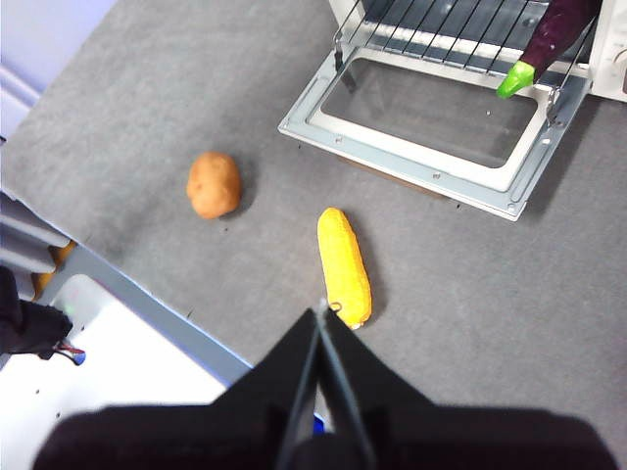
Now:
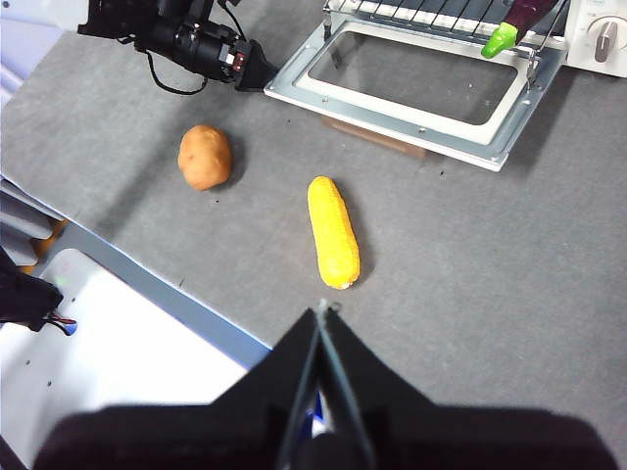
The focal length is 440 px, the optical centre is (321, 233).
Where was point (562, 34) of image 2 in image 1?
[588, 62]
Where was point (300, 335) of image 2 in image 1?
on the gripper
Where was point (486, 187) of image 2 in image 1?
[505, 223]
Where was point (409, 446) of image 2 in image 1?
on the gripper
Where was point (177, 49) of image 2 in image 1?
moved
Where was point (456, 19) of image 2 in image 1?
[476, 43]
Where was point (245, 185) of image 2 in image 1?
[254, 214]
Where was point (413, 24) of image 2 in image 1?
[429, 49]
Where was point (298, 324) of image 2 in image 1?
on the gripper
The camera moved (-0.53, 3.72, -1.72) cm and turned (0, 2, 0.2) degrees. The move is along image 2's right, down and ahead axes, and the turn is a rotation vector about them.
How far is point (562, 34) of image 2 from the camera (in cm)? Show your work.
Same point in image 1: (588, 62)
Lens distortion: small
With the camera's turn undone = (588, 62) rotated by (0, -2, -0.2) degrees = (567, 65)
Disparity in y = 65 - 34 = 31 px
Pixels from centre = 65 - 233 = -168 px
Depth = (focal length * move down - pixels from centre * move ahead) / disparity = (440 * 3.72 - (-168) * (-1.72)) / 31 = (1636.8 - 288.96) / 31 = 1347.84 / 31 = 43.5 cm
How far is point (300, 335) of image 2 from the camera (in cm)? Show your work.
Same point in image 1: it moves with the camera, so can't triangulate
Depth by eye ~ 10.8 cm
